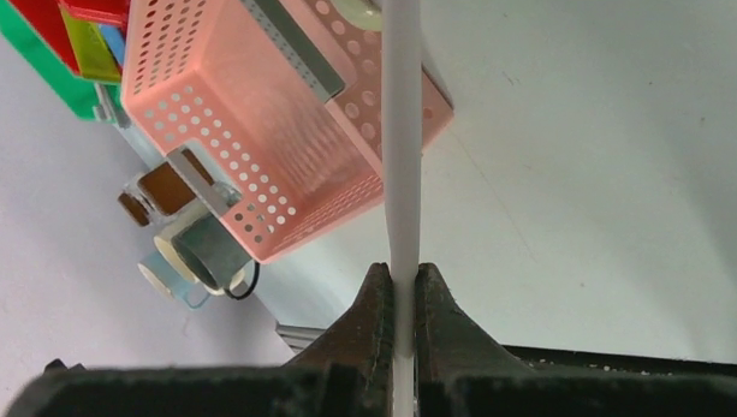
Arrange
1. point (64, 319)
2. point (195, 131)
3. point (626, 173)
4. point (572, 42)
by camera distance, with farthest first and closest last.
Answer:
point (64, 319) → point (195, 131) → point (626, 173) → point (572, 42)

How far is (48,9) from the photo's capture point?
56.9cm

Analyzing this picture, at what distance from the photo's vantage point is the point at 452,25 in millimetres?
299

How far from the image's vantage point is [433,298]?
10.6cm

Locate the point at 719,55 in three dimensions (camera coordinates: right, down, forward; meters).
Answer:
(0.152, -0.066, 0.211)

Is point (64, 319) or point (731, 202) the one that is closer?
point (731, 202)

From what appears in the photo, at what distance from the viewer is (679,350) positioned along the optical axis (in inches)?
13.42

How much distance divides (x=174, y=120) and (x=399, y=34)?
0.475 meters

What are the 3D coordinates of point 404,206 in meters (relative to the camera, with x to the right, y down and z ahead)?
(0.008, -0.001, 0.115)

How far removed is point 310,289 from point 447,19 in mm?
540

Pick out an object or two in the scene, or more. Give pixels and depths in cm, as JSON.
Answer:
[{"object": "toothbrush", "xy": [402, 95], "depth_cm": 10.7}]

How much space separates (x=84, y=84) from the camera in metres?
0.679

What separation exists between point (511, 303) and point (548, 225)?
119mm

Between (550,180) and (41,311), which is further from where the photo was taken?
(41,311)

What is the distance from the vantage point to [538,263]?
0.385 metres

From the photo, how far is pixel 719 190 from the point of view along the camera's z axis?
24.9 centimetres

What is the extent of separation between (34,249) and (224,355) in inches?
13.81

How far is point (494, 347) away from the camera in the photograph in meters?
0.080
